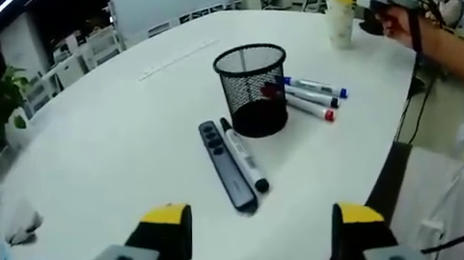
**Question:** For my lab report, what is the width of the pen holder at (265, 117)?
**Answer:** 2.8 inches.

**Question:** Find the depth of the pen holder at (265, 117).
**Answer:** 10.0 inches.

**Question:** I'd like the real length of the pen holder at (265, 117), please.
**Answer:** 5.1 inches.

